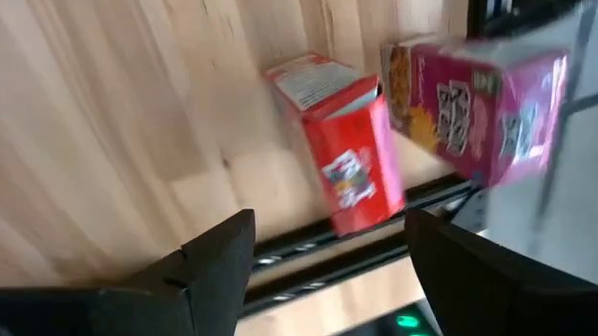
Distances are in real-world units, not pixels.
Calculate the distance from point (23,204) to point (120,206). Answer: 6.2 centimeters
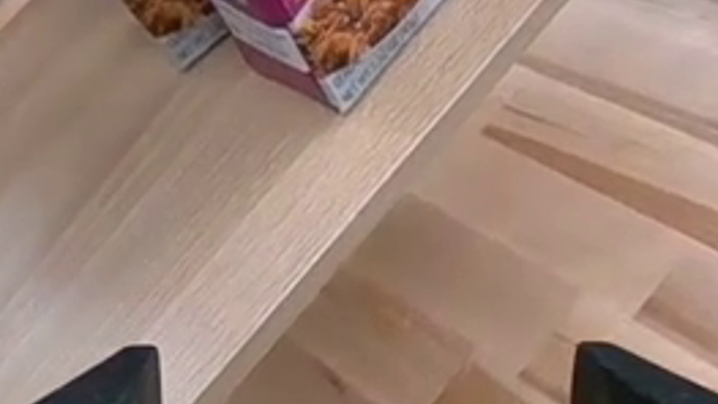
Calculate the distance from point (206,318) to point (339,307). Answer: 16.8 centimeters
